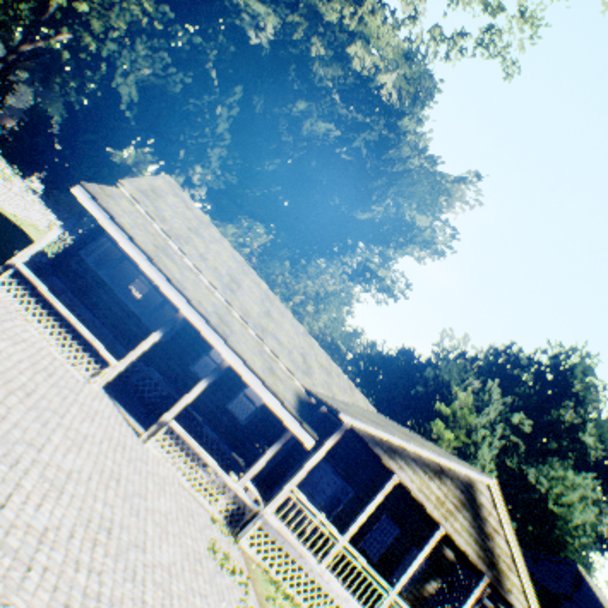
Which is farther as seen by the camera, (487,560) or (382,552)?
(382,552)

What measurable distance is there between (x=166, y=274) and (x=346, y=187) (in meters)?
40.8

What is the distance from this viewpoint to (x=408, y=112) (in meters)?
46.9

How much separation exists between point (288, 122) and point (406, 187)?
12592mm

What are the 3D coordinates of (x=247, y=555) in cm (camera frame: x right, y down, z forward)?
(-138, 690, 1730)

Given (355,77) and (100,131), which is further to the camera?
(100,131)

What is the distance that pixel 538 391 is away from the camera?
55.7m

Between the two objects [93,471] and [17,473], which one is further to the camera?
[93,471]

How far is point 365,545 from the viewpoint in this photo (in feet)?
100

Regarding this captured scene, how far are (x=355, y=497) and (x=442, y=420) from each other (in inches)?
975

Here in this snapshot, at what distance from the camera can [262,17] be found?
3992 cm

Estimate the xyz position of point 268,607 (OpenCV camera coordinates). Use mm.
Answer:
(-674, 7119, 14883)

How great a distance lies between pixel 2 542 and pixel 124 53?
37340mm

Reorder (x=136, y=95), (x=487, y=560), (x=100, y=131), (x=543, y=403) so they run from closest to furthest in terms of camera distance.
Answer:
(x=487, y=560), (x=136, y=95), (x=543, y=403), (x=100, y=131)

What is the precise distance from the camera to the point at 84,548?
900cm

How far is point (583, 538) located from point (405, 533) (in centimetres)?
2758

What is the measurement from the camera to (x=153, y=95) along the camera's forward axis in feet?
138

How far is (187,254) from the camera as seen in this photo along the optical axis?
20.6 meters

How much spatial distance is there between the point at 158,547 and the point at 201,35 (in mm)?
39671

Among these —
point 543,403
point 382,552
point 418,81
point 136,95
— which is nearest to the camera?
point 382,552

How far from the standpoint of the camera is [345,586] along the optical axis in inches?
800

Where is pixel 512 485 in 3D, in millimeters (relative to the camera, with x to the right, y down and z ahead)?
(18705, 15700, 49184)

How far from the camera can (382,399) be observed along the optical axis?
57.7 metres
